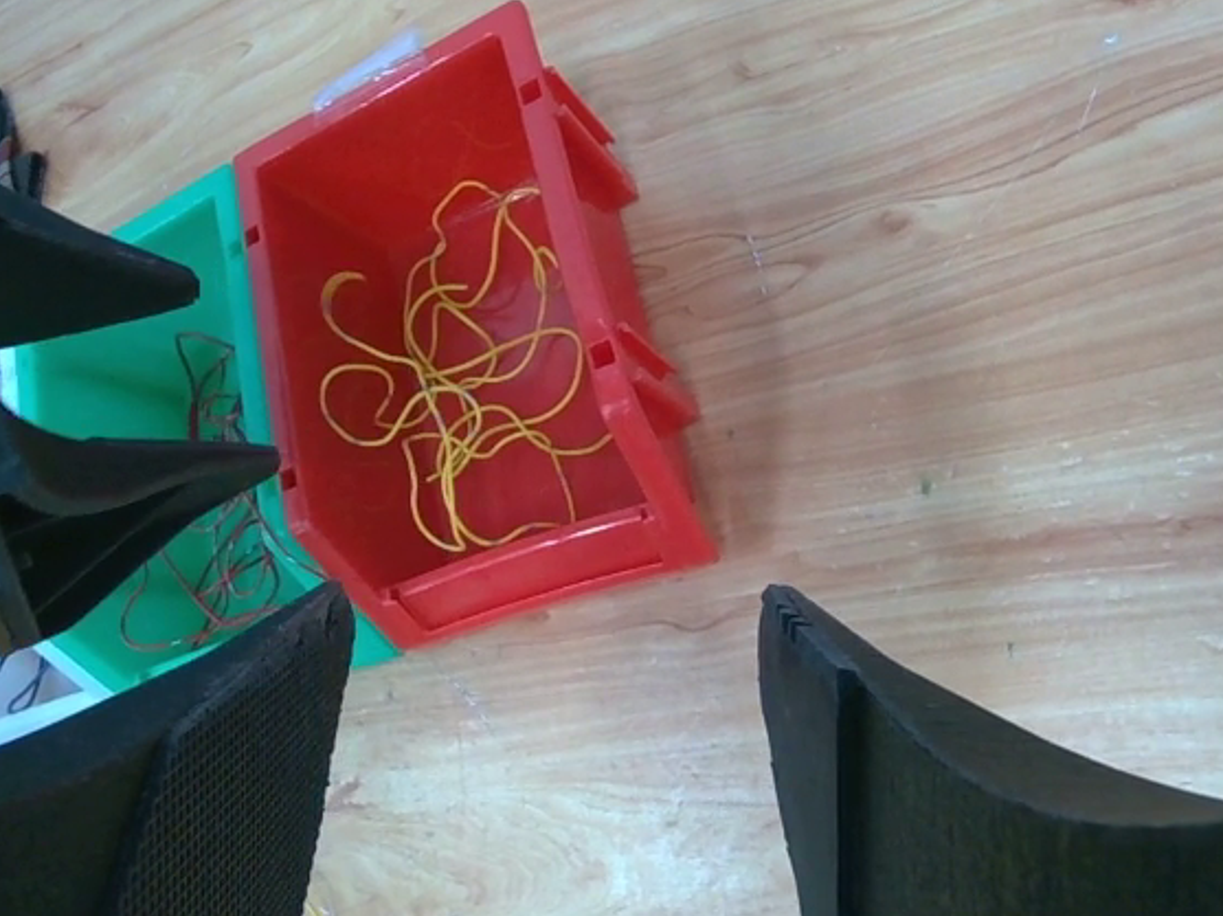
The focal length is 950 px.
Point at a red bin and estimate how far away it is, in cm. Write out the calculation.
Pixel: (477, 115)
Opposite edges: (384, 77), (532, 606)
Span in the image = sqrt((532 - 384)^2 + (606 - 77)^2) = 549 px
Real span: about 18.0 cm
Distance from the camera = focal length * real span / span in the image = 950 * 18.0 / 549 = 31.1 cm
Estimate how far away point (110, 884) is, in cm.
7.3
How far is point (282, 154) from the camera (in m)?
0.33
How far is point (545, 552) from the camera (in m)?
0.30
